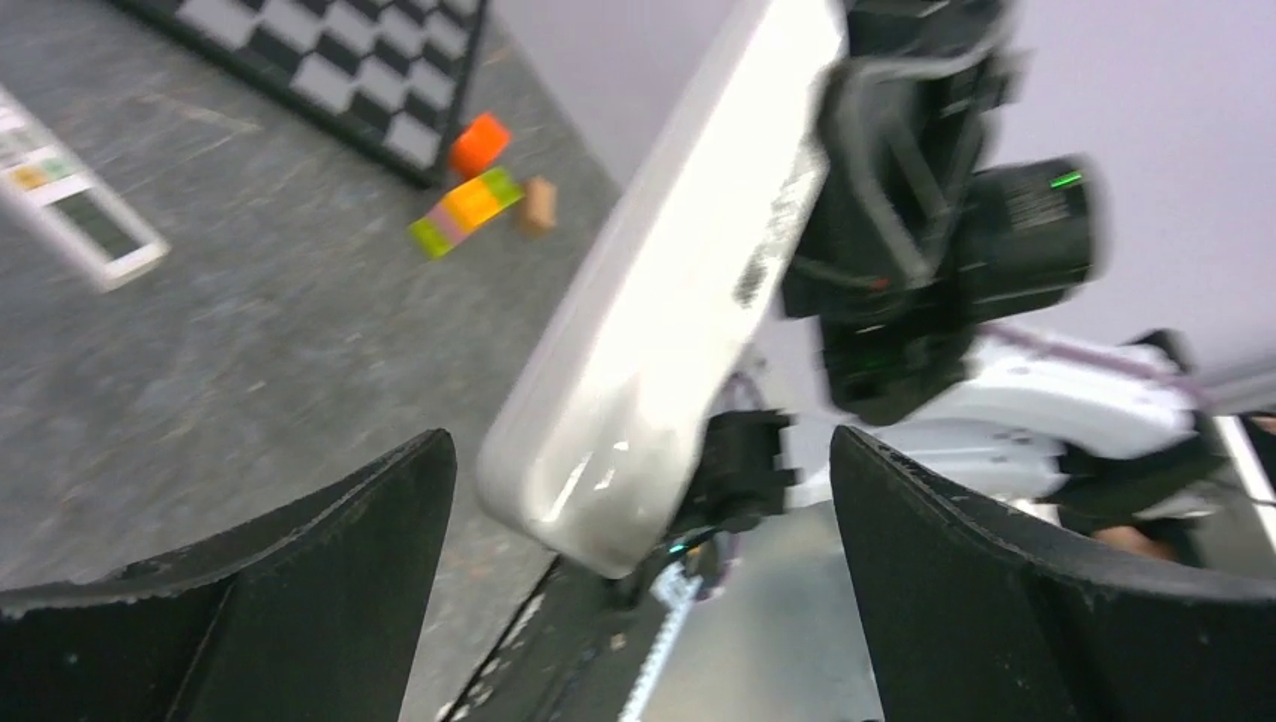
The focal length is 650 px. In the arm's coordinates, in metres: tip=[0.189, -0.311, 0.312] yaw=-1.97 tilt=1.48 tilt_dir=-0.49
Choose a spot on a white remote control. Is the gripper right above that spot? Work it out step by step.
White remote control: at (54, 194)
Where the gripper would land: (235, 628)
Offset right in the image ≈ -0.148 m
Offset up in the image ≈ 0.186 m
Image right, in the arm's axes = (cos(yaw), sin(yaw)) = (cos(-1.97), sin(-1.97)) = (-0.389, -0.921)
Image up, in the arm's axes = (-sin(yaw), cos(yaw)) = (0.921, -0.389)
Move = offset right × image right + offset up × image up = -0.148 × (-0.389, -0.921) + 0.186 × (0.921, -0.389) = (0.229, 0.064) m
Goal = tip + move = (0.189, -0.311) + (0.229, 0.064) = (0.418, -0.247) m
Length of the move = √(0.229² + 0.064²) = 0.238 m
Lined up (within 0.02 m)? 0.238 ≥ 0.02, so no
